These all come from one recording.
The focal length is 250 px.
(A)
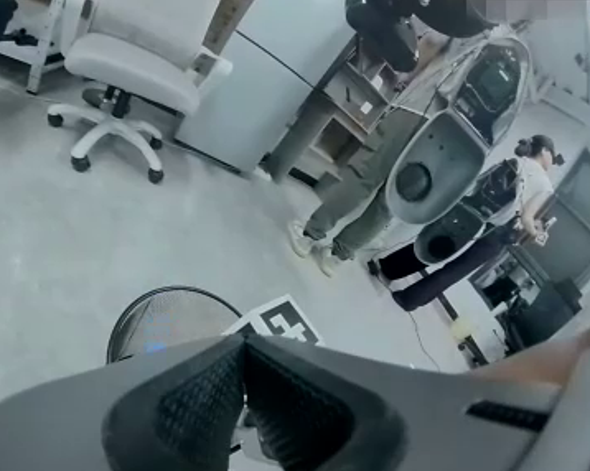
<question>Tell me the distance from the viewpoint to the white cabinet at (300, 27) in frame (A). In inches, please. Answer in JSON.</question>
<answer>{"value_in": 38.4}</answer>
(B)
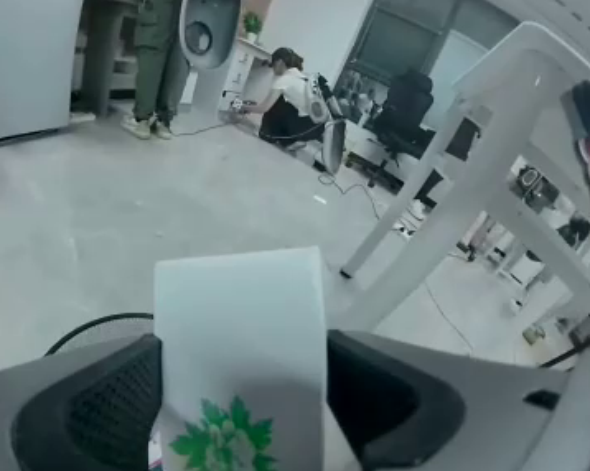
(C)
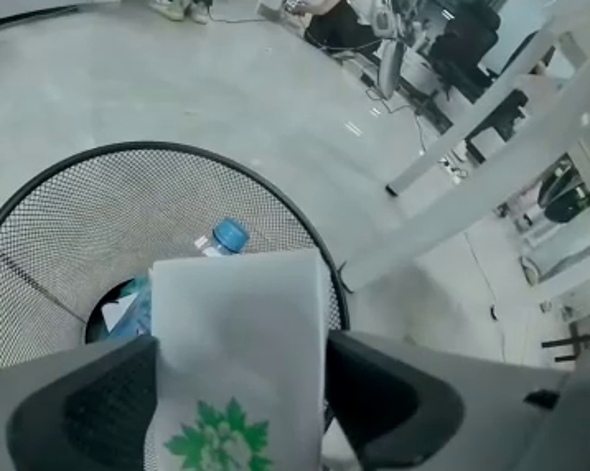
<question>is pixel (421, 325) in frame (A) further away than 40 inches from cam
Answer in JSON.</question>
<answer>{"value": true}</answer>
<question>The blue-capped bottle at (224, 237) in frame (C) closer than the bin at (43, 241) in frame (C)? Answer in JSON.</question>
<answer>{"value": false}</answer>
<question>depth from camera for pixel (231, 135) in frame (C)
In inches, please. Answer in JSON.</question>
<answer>{"value_in": 24.1}</answer>
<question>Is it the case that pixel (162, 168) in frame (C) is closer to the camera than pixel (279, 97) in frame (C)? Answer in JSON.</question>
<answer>{"value": true}</answer>
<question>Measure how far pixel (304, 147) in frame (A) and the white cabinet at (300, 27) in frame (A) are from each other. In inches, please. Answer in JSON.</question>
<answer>{"value_in": 31.4}</answer>
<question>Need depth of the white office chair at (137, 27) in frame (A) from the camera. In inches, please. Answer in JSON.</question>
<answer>{"value_in": 26.2}</answer>
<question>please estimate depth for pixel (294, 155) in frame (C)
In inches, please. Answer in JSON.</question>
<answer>{"value_in": 27.9}</answer>
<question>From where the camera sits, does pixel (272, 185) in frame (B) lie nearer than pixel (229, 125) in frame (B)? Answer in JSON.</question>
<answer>{"value": true}</answer>
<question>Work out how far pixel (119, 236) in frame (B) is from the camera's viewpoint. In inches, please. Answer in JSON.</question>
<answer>{"value_in": 24.4}</answer>
